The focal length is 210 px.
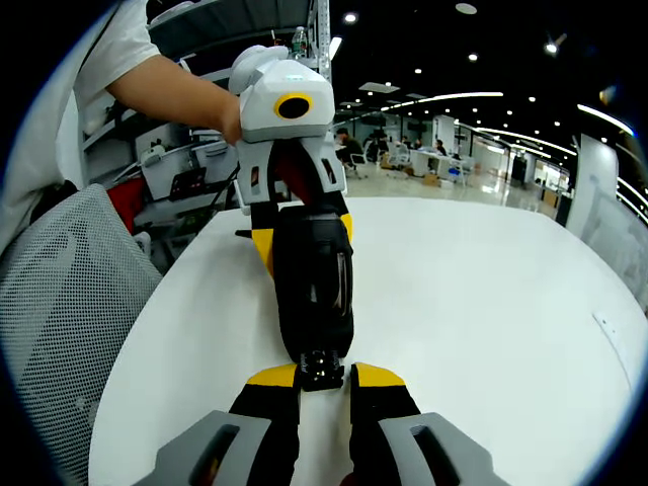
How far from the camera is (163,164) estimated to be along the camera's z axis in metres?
0.89

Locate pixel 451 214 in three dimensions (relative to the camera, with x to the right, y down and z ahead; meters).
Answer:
(0.274, -0.095, 0.413)

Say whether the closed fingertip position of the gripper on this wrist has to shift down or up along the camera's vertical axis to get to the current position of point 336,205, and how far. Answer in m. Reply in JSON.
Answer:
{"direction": "up", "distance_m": 0.108}

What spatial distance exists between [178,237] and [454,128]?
20.242 feet

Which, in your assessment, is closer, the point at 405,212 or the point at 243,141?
the point at 243,141

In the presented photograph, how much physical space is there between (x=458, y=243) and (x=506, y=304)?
142mm

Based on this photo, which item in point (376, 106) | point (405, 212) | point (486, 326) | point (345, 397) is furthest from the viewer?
point (376, 106)

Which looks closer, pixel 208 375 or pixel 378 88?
pixel 208 375

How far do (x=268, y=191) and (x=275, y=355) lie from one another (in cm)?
13.7

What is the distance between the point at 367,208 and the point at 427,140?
590.0cm

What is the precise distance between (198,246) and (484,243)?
47.3cm

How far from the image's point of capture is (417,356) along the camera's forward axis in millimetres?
138

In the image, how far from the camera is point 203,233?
347 millimetres

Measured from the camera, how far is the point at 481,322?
0.16 metres

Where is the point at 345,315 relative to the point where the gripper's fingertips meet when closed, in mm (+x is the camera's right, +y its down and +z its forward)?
(7, -26, 3)

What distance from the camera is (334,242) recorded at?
4.80 inches

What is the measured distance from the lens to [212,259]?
0.27 metres

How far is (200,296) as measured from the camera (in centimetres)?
20.0

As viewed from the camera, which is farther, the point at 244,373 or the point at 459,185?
the point at 459,185

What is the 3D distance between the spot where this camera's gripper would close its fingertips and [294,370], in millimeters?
36

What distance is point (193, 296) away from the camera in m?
0.20

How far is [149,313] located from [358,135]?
5.89 meters

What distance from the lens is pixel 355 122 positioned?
191.96 inches

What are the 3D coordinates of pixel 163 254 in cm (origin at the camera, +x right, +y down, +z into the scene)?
(-120.6, -1.7, 124.5)

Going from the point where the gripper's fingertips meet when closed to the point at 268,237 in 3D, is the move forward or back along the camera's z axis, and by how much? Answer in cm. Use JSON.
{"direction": "forward", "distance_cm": 4.9}

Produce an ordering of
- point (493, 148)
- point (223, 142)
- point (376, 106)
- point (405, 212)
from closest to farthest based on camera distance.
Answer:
point (405, 212) < point (223, 142) < point (493, 148) < point (376, 106)

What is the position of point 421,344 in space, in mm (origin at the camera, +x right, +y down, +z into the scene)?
(74, 69, 147)
